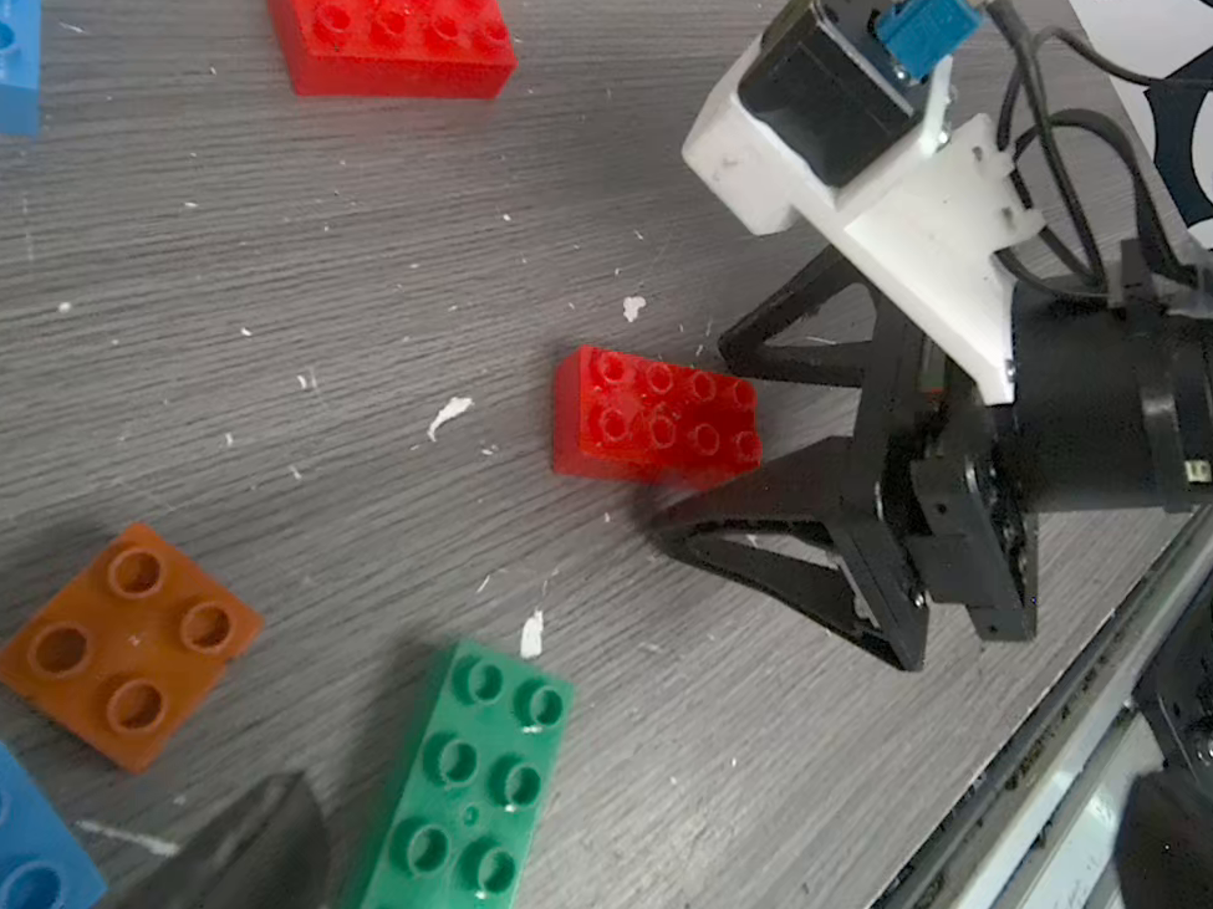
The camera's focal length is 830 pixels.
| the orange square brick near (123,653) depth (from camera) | 15.5 cm |
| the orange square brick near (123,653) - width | 3.2 cm |
